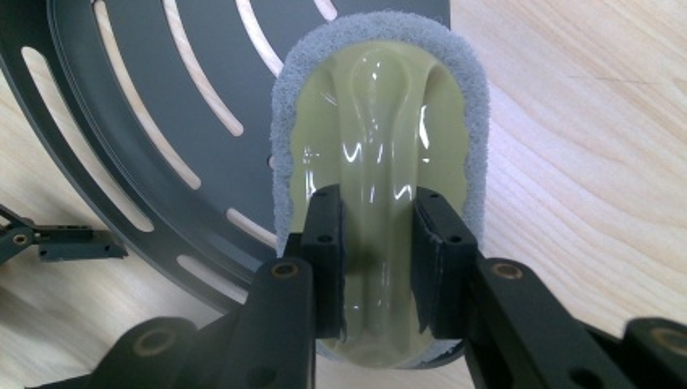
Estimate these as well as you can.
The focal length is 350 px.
What depth does the camera see the spot at 451,26 at in m?
Answer:
0.185
How far apart are the spot at 358,158 and the spot at 451,26 in real space, point to point in m?
Answer:
0.132
What's the z-distance of the spot at 331,42 from the camera in m?
Answer:
0.109
Is the spot at 462,122 or the spot at 358,158 the nearer one?
Answer:
spot at 358,158
At what distance from the camera does the spot at 115,240 appear in m?
Answer:
0.200
Is the spot at 213,226 farther from the camera than the spot at 264,303, or is it the other way around?
Answer:
spot at 213,226
